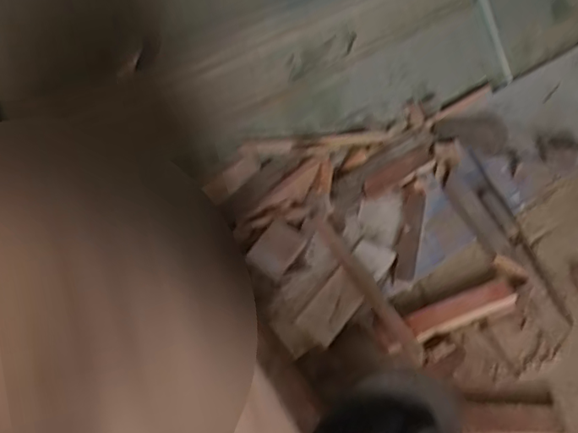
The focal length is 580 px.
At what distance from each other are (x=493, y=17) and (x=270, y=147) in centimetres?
53.0

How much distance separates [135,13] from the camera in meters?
0.805

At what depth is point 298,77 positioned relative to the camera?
0.958m

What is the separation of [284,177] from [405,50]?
33.9cm

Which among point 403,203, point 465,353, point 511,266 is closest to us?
point 465,353

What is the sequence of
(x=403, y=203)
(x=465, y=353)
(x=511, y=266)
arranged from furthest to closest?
1. (x=403, y=203)
2. (x=511, y=266)
3. (x=465, y=353)

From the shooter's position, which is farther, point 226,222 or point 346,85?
point 346,85

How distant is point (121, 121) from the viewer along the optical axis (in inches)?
42.05

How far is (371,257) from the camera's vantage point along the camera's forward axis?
0.856 m

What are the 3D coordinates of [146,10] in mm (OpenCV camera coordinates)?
(-199, -287, 804)

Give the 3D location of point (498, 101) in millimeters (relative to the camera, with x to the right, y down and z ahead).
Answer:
(387, -213, 1062)

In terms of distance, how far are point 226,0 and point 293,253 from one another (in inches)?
15.29

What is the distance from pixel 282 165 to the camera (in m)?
0.918

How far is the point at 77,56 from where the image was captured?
36.75 inches

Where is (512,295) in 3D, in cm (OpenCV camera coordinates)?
(31.0, 11.0, 79.9)

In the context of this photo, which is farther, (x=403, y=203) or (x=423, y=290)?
(x=403, y=203)

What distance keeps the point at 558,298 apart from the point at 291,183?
423 mm

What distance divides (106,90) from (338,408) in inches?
28.09

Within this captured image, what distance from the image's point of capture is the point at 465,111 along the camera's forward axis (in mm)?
1039

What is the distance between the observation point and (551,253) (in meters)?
0.844

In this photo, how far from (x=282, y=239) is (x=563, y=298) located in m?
0.402

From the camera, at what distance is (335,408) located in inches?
21.88
